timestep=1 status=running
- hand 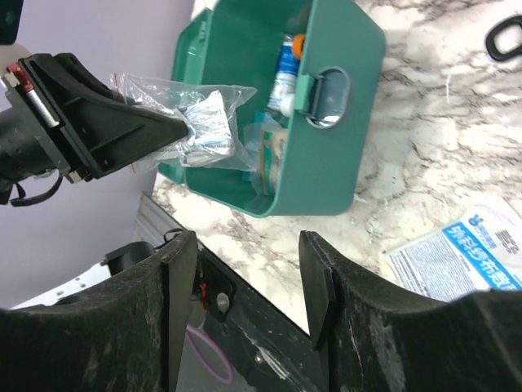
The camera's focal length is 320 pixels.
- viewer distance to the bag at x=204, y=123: 262 mm
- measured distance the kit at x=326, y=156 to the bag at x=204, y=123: 114 mm
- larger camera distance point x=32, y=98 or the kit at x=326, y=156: the kit at x=326, y=156
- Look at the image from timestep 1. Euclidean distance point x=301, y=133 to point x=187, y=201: 384 mm
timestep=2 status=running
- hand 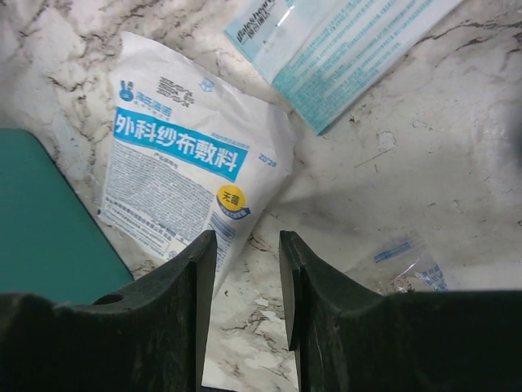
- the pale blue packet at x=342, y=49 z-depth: 118 mm
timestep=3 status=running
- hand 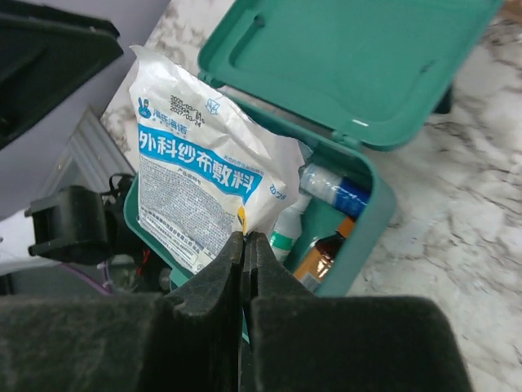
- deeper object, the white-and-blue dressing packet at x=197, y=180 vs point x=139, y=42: point x=139, y=42
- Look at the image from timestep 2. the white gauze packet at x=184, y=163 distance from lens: 154 mm
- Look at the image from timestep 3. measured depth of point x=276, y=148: 118 mm
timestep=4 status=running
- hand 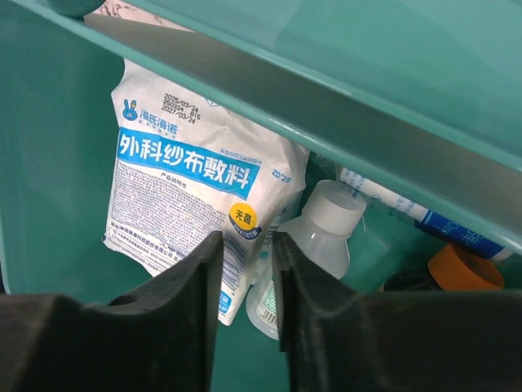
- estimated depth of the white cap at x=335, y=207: 158 mm
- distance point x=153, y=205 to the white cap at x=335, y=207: 90 mm
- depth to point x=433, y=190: 59 mm
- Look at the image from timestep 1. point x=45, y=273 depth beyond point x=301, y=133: 408 mm
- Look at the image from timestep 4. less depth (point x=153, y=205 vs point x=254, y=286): point x=153, y=205
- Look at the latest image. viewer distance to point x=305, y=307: 65 mm
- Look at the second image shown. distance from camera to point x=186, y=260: 105 mm
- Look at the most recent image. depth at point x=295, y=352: 62 mm
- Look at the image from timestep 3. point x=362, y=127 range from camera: 226 mm
